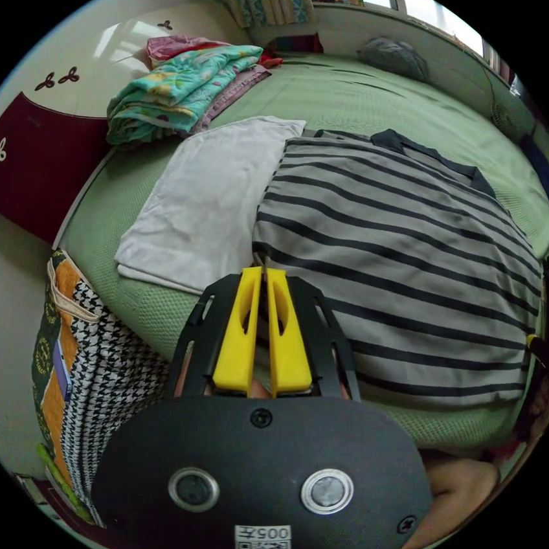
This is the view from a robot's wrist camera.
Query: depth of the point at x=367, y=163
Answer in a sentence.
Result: Seen from the camera, the point at x=367, y=163 lies at a depth of 23.7cm.
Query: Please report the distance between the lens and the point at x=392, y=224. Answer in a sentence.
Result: Relative to the camera, the point at x=392, y=224 sits at a depth of 21.3cm.
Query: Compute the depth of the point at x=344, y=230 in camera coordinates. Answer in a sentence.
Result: The distance from the camera to the point at x=344, y=230 comes out to 22.5cm.
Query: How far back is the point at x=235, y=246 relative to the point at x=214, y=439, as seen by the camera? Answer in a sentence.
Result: Depth-wise, the point at x=235, y=246 exceeds the point at x=214, y=439 by 21.9cm.
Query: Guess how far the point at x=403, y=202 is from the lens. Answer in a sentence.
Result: The camera depth at the point at x=403, y=202 is 21.9cm.
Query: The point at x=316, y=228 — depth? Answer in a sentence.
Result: The depth of the point at x=316, y=228 is 23.2cm.
